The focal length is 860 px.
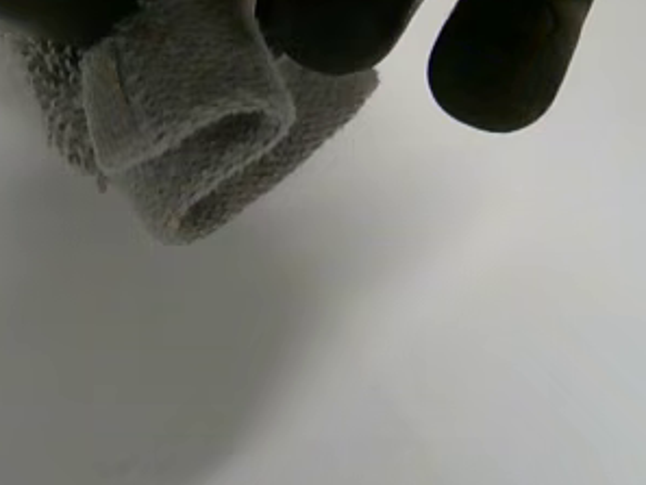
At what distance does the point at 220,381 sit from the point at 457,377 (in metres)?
0.07

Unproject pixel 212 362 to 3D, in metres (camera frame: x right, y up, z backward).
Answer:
(-0.023, -0.024, -0.180)

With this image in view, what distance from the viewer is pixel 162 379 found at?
172 millimetres

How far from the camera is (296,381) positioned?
19.1 centimetres

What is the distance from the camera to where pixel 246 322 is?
0.19m

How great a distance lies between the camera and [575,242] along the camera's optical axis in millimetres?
280

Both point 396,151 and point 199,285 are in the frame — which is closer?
point 199,285

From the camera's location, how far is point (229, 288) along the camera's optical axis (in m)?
0.19

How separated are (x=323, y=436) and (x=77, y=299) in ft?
0.20

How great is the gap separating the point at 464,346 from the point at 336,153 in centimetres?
6.0

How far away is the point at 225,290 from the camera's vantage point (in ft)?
0.62

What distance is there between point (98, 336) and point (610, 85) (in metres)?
0.26

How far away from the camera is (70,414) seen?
15.8 cm

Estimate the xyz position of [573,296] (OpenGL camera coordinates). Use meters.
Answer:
(0.072, -0.015, -0.265)

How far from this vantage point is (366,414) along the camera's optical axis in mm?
198

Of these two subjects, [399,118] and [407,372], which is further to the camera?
[399,118]

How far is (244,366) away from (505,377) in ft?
0.26

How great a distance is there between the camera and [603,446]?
9.45 inches

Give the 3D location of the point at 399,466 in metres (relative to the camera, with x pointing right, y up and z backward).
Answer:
(0.016, -0.048, -0.196)

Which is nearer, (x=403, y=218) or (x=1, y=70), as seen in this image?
(x=1, y=70)

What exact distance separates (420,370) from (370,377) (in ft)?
0.05
